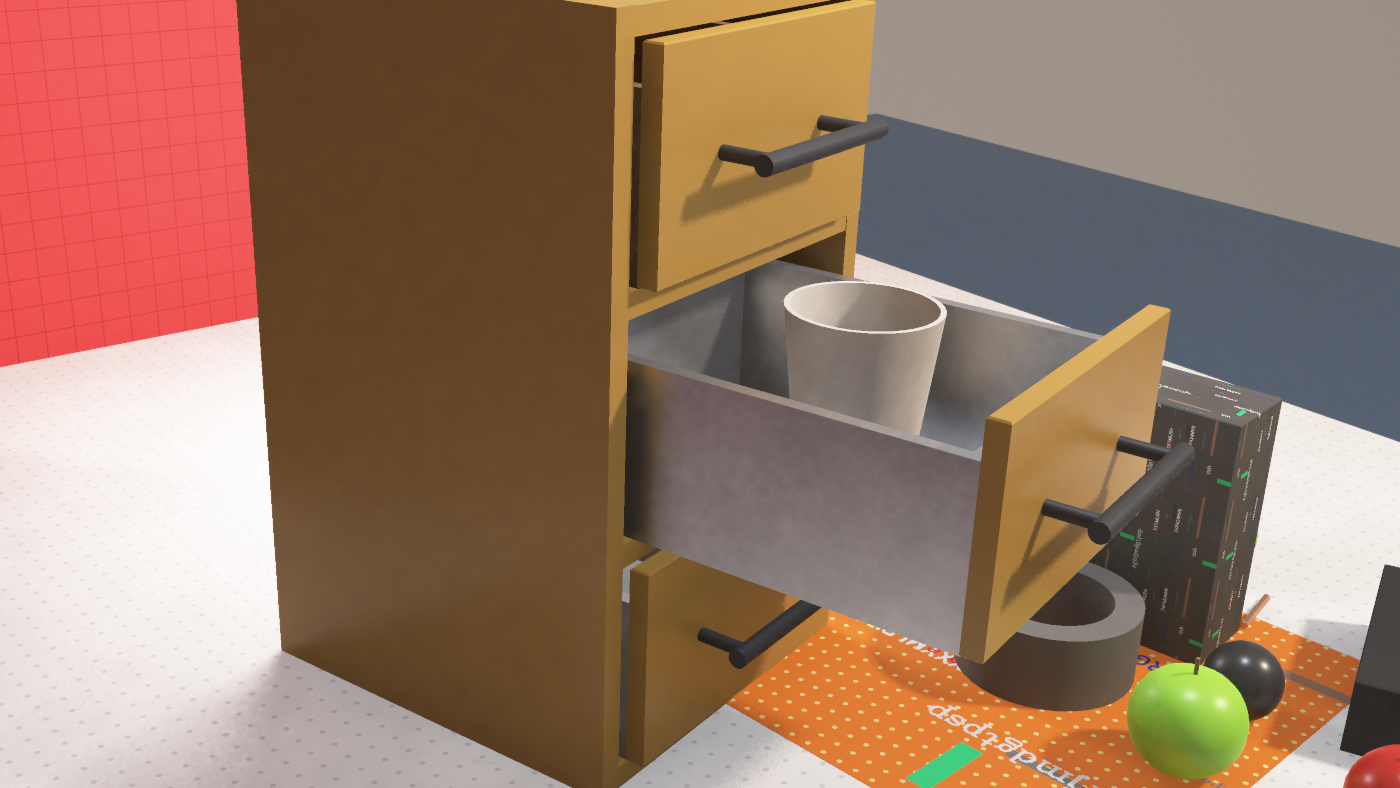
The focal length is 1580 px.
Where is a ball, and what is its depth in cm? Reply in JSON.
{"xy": [1250, 674], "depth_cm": 91.8}
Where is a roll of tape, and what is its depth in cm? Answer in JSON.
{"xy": [1070, 652], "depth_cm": 93.0}
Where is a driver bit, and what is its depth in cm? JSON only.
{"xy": [1255, 611], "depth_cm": 105.8}
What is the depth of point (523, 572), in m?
0.83
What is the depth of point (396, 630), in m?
0.91
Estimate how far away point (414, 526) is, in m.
0.87
